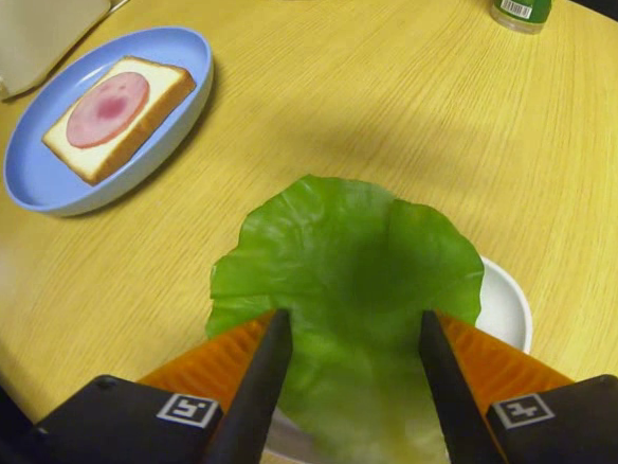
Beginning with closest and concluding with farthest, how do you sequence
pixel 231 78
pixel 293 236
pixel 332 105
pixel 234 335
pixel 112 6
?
1. pixel 234 335
2. pixel 293 236
3. pixel 332 105
4. pixel 231 78
5. pixel 112 6

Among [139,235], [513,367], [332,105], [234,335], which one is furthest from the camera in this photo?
[332,105]

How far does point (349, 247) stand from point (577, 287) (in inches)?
5.40

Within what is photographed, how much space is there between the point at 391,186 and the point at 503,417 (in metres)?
0.160

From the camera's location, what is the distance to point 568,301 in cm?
15.3

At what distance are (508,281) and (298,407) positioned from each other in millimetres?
121

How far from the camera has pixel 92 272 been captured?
206mm

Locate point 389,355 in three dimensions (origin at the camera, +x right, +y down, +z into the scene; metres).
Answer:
(0.033, 0.062, 0.140)

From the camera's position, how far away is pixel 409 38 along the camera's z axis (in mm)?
256

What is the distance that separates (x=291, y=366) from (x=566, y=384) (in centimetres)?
10.9

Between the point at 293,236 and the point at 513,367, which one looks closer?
the point at 513,367

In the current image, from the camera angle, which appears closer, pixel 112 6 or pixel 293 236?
pixel 293 236

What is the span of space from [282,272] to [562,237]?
16.3 centimetres

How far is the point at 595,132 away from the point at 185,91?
0.325 m

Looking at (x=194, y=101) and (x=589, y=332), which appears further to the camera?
(x=194, y=101)

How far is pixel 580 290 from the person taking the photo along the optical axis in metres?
0.154

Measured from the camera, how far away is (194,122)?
227mm

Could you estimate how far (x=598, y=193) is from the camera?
173 millimetres

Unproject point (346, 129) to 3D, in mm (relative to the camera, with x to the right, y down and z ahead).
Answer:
(24, -78, 222)

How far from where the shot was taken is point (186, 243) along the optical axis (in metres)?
0.205

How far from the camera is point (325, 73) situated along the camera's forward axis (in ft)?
0.816

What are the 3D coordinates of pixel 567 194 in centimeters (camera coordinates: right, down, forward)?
(16.5, -2.3, 17.8)

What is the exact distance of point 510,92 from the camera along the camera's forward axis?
21.6 centimetres
